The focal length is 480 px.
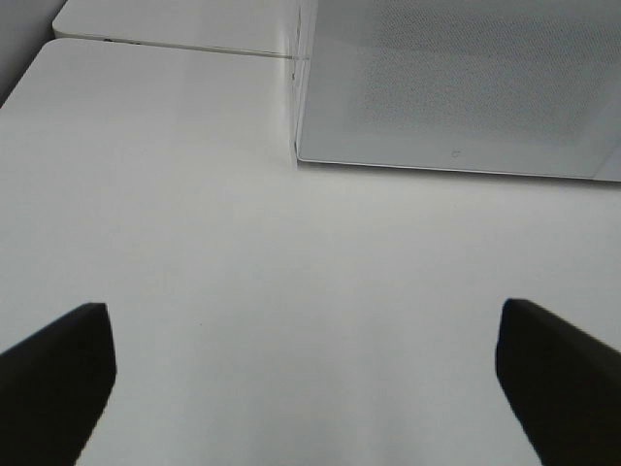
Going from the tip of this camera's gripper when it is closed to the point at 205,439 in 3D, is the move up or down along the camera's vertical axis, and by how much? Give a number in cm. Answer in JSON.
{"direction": "down", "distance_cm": 9.1}

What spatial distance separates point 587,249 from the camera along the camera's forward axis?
0.384 m

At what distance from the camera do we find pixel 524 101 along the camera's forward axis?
36.7 cm

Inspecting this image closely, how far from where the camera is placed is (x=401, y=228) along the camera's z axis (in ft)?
1.231

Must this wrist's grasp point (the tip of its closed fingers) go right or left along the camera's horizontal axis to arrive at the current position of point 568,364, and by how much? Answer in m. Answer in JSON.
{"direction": "right", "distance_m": 0.050}

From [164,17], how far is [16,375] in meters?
0.599

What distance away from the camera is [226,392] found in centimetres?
28.0

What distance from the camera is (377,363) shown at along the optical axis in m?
0.299

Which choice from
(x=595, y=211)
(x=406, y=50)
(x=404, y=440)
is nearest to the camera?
(x=404, y=440)

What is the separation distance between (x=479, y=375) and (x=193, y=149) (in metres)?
0.291

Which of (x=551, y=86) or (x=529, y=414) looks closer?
(x=529, y=414)

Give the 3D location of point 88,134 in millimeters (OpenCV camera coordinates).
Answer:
(-195, -69, 428)

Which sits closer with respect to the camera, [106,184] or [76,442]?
[76,442]

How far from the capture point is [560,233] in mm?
391

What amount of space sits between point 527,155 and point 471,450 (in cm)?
24.5

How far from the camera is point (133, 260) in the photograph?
33.9 centimetres

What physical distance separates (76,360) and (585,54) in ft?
1.233

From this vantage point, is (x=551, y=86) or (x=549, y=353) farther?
(x=551, y=86)

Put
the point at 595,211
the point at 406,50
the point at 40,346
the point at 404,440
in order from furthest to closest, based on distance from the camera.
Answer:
the point at 595,211
the point at 406,50
the point at 404,440
the point at 40,346

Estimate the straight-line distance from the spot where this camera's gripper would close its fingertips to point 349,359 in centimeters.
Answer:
19.1

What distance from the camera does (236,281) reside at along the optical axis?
1.092 feet

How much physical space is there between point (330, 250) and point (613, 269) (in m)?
0.220

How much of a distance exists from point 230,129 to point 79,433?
36.9 cm

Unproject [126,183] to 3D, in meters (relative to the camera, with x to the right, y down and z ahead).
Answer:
(-0.148, -0.023, 0.390)

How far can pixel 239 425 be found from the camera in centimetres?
26.8

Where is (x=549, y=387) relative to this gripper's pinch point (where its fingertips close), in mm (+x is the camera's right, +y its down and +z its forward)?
(50, 5, -21)

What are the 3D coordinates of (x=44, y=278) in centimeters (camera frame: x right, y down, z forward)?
(-17.7, 4.4, 32.4)
